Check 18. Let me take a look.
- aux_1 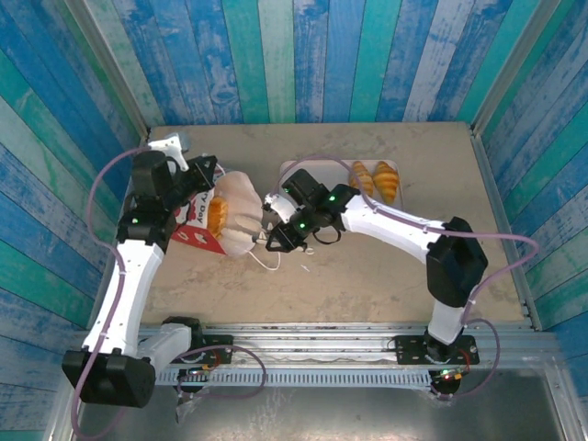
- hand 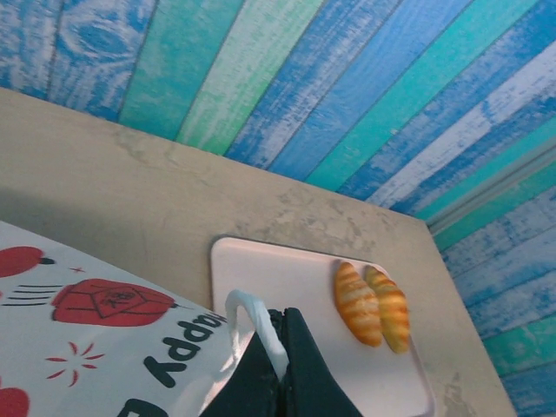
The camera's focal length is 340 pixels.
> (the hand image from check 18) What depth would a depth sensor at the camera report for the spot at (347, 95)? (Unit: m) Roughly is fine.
0.58
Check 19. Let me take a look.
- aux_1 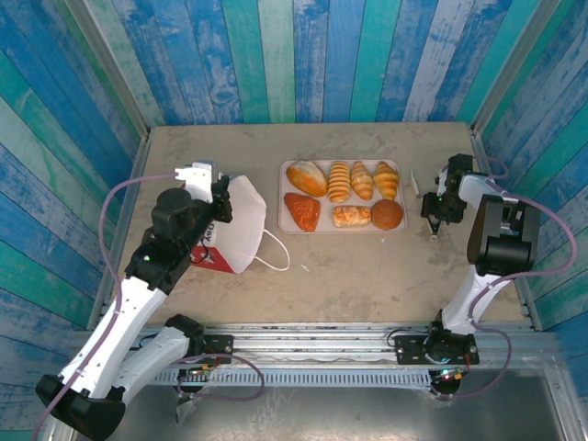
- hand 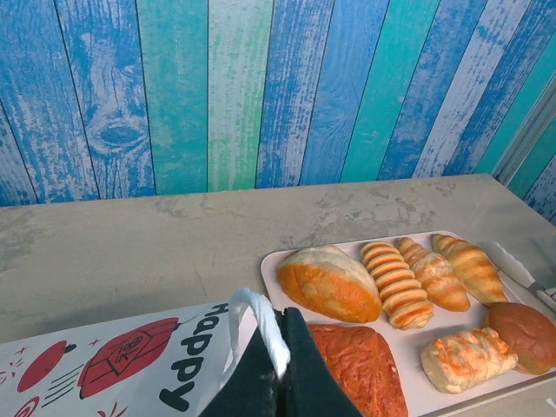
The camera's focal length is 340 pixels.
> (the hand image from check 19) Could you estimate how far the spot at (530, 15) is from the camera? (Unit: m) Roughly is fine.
0.62
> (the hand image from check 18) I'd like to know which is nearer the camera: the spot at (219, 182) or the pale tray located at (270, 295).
pale tray located at (270, 295)
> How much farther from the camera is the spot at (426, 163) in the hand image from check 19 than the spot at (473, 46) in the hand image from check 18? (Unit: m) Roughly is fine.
0.24
